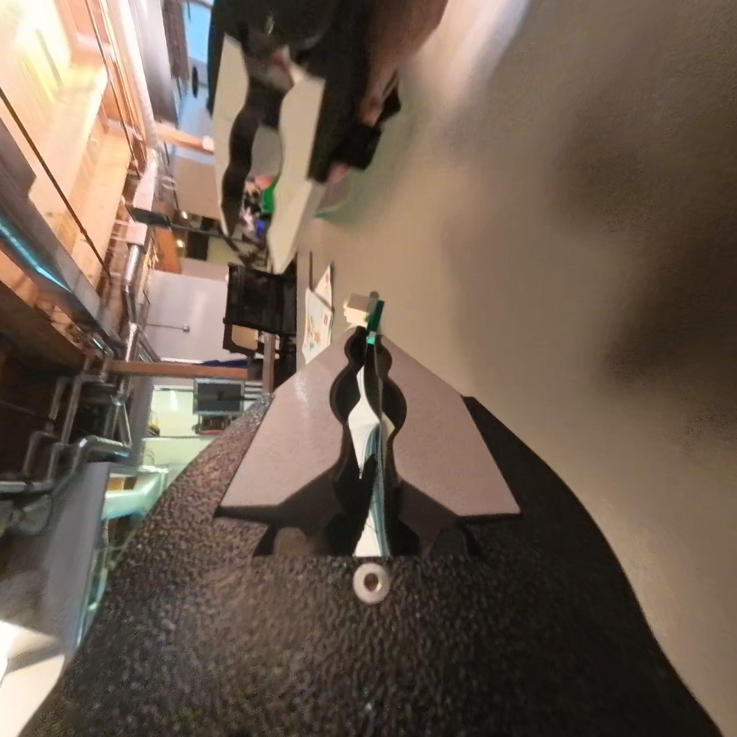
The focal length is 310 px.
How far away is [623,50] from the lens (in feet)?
0.36

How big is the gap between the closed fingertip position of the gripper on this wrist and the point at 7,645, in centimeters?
75.0

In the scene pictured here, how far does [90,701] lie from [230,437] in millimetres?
48

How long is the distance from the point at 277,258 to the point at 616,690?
22.0 centimetres

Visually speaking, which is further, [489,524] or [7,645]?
[7,645]

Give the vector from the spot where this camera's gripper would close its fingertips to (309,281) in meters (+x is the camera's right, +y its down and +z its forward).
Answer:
(-0.119, -0.163, 0.477)

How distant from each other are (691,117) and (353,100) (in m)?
0.13

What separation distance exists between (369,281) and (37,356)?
5.22 m

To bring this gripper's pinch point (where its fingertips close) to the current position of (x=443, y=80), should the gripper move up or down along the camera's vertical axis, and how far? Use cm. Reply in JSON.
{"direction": "up", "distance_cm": 18.6}

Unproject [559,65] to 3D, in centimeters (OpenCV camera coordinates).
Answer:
(8.2, -13.0, 13.2)

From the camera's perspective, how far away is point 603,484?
10.5 cm

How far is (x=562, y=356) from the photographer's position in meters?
0.12

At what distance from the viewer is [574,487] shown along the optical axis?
0.373ft

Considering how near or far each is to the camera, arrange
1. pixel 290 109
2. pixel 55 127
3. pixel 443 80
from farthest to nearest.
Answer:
1. pixel 55 127
2. pixel 443 80
3. pixel 290 109

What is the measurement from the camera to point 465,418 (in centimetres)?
8.8

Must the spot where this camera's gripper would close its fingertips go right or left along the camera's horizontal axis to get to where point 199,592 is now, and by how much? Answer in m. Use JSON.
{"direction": "left", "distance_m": 0.027}

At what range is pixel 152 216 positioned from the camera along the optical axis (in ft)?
9.29

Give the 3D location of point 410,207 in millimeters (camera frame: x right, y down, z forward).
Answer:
(34, -129, 248)

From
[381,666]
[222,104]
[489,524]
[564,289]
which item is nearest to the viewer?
[381,666]

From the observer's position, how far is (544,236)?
0.13 metres

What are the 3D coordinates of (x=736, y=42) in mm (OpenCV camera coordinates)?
(99, -87, 83)

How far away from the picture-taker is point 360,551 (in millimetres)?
285

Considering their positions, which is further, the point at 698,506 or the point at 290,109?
the point at 290,109

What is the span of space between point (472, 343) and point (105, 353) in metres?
5.49

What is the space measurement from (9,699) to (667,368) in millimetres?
898

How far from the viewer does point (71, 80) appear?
14.055ft

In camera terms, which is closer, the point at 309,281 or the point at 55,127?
the point at 309,281
